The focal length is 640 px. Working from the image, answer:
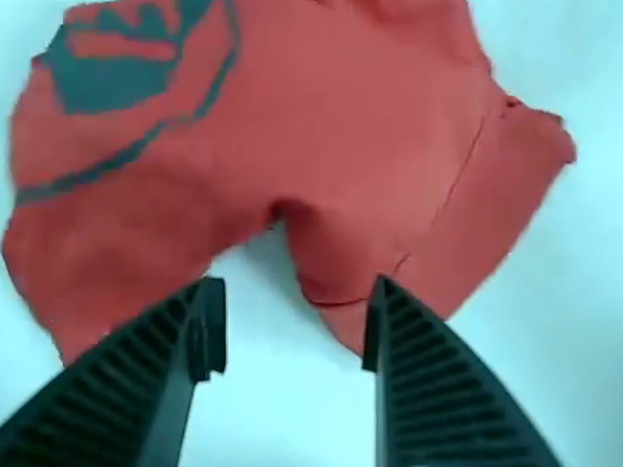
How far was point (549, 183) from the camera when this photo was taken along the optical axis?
0.248m

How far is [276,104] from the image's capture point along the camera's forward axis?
8.74 inches

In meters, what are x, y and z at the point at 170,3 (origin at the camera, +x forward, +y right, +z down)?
(0.221, -0.049, -0.081)

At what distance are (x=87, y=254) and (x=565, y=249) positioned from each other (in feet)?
0.602

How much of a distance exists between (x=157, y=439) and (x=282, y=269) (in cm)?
16.6

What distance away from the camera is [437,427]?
0.299 ft

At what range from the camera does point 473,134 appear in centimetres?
24.2

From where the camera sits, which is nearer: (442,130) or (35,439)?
(35,439)

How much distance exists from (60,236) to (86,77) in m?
0.061

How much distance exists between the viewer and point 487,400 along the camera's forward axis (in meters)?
0.097

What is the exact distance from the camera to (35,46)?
0.237 metres

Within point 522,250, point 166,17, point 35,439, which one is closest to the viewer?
point 35,439

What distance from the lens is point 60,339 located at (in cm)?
25.6

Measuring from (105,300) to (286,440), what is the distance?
0.326ft

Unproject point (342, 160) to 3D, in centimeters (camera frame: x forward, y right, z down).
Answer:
(22.6, 1.1, -2.5)

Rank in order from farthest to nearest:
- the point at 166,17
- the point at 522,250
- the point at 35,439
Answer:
the point at 522,250
the point at 166,17
the point at 35,439

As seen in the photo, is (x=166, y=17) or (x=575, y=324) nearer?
(x=166, y=17)

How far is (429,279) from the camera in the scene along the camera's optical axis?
25.3cm

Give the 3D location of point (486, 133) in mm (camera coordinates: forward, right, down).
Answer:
(244, 64, -37)

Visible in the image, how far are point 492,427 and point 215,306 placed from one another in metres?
0.059

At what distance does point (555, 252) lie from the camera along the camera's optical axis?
261 mm

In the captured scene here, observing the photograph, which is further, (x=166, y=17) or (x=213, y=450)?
(x=213, y=450)

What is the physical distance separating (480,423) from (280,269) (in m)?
0.173
